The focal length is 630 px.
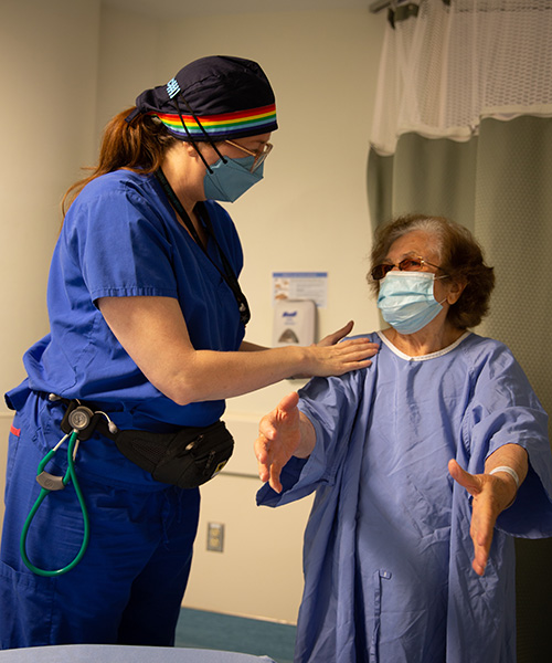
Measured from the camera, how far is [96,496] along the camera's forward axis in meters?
1.29

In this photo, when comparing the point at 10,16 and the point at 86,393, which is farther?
the point at 10,16

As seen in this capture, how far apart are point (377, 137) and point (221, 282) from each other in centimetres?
114

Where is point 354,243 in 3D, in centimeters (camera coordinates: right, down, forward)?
(33, -37, 265)

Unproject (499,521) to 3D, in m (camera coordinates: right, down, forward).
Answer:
(0.48, 0.40, 1.34)

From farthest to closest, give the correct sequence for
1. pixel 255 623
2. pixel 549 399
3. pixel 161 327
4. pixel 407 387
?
pixel 255 623 → pixel 549 399 → pixel 407 387 → pixel 161 327

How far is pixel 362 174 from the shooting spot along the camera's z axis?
264cm

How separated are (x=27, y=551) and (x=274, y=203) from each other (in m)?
1.85

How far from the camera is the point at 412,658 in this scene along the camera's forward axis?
4.39 feet

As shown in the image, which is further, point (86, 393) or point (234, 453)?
point (234, 453)

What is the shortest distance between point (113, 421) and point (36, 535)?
0.28m

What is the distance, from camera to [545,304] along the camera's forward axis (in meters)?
1.96

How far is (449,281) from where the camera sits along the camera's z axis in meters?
1.58

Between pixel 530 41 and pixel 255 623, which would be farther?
pixel 255 623

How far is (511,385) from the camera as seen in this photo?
141 cm

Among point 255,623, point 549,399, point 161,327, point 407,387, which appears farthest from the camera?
point 255,623

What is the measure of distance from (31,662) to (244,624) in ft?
5.91

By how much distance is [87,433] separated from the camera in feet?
4.12

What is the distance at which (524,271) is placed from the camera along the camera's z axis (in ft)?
6.44

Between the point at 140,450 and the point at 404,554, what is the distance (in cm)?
61

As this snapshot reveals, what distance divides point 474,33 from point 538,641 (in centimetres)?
190

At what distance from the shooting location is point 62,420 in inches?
50.3

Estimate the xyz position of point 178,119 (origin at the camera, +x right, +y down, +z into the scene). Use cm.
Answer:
(-20, -44, 131)
